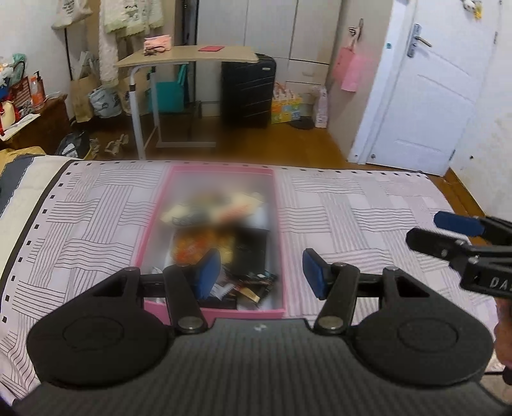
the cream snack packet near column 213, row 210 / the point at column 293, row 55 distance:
164.4 cm
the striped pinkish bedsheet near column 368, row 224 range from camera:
52.4 cm
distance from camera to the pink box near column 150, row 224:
35.5 cm
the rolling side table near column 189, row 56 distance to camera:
81.5 cm
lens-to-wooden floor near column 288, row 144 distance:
161.1 cm
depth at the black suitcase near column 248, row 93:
150.8 cm
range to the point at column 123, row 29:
92.1 cm
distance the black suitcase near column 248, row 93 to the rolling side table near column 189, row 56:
73.7 cm
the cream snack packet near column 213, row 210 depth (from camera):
38.0 cm
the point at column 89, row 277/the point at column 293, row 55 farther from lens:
the point at column 293, row 55
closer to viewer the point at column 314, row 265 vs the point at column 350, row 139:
the point at column 314, row 265
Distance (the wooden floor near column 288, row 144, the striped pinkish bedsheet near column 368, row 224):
116.9 cm
